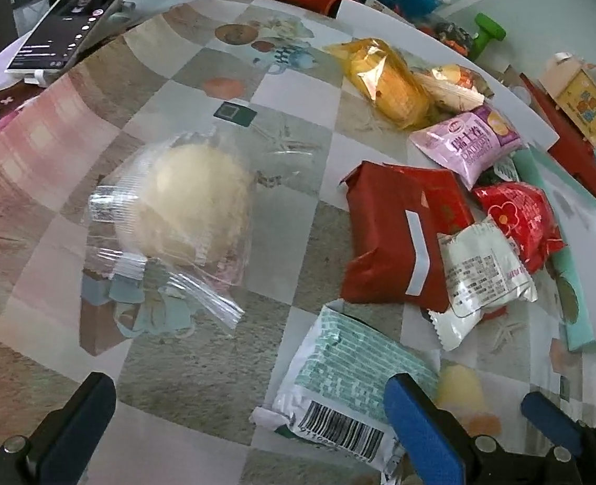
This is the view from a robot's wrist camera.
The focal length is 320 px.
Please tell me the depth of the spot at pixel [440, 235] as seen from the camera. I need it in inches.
~7.1 in
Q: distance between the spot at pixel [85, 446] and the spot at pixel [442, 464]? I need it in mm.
~102 mm
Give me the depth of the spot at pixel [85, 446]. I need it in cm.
~6.4 cm
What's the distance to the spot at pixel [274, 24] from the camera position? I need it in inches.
~11.6 in
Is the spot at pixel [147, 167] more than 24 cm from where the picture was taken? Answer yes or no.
no
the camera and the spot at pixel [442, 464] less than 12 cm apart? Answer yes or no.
yes
